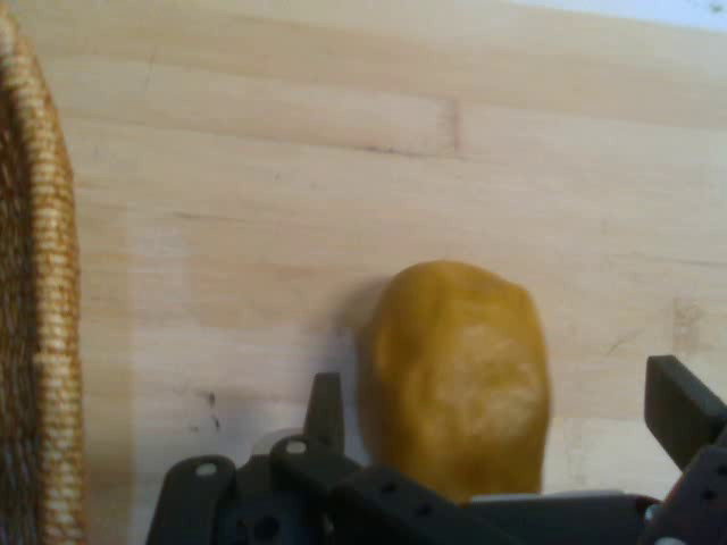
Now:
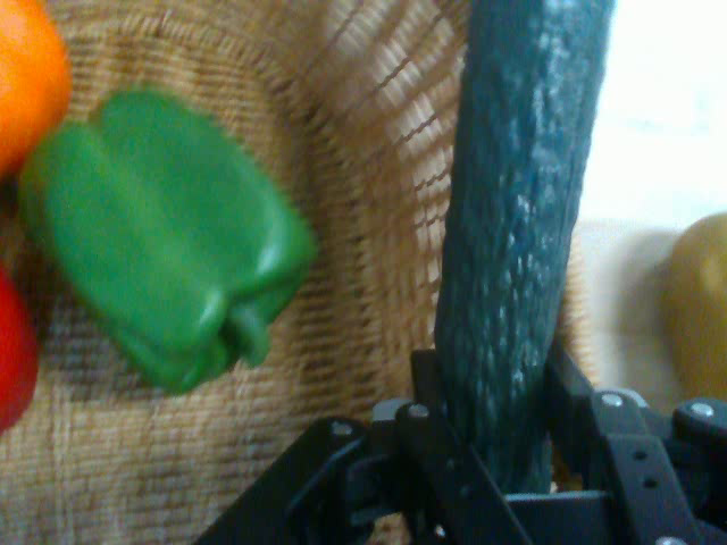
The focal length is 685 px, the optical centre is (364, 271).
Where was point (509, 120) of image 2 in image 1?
out of view
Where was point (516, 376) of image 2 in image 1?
out of view
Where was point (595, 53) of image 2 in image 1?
out of view
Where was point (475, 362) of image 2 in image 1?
out of view
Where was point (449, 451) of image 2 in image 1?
on the gripper
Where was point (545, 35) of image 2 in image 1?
out of view
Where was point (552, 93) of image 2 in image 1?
out of view
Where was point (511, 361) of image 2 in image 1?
out of view
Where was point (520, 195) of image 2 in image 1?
out of view
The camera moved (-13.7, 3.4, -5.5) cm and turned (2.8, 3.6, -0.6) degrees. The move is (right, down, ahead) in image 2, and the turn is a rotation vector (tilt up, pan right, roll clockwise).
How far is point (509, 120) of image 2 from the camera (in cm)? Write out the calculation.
In image 1: out of view, so can't triangulate
Estimated depth ≈ 13.9 cm
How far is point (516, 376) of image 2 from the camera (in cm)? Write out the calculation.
In image 1: out of view, so can't triangulate
Estimated depth ≈ 15.4 cm
